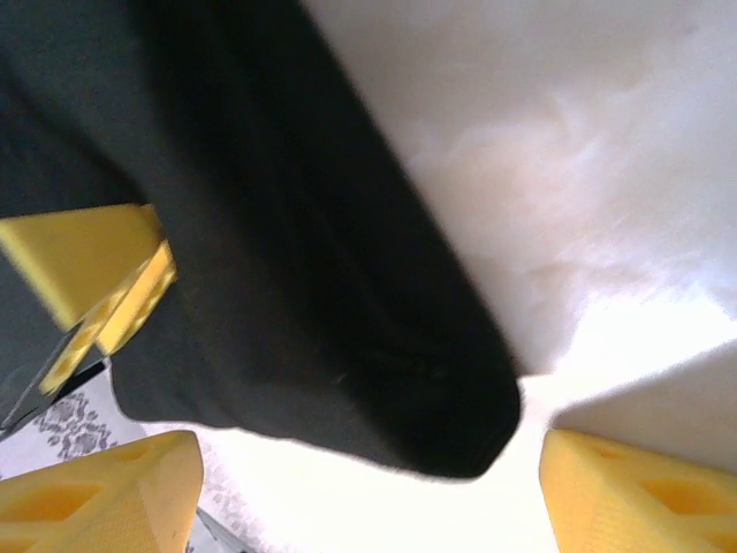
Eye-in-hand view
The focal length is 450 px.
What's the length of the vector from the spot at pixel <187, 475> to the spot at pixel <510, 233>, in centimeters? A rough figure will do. The distance is about 8cm.
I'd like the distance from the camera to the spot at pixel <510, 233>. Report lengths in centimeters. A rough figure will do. Roughly 8cm.
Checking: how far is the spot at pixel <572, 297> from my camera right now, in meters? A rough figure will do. About 0.07m from the camera.
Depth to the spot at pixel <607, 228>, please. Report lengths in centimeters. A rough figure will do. That's 6cm.
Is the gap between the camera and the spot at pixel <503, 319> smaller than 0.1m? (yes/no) yes
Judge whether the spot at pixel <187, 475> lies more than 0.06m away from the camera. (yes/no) yes
